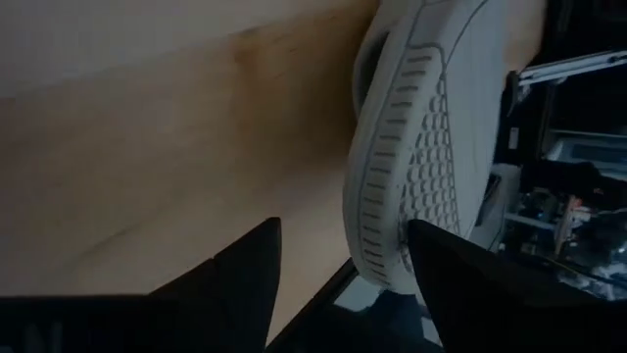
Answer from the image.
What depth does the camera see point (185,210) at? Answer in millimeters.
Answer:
Approximately 129mm.
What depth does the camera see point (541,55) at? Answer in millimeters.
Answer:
Approximately 525mm.
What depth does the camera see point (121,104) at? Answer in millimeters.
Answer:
Approximately 104mm.
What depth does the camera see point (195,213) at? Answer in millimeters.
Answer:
Approximately 133mm.
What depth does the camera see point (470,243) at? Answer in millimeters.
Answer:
Approximately 82mm.
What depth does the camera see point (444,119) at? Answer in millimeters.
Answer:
Approximately 111mm.
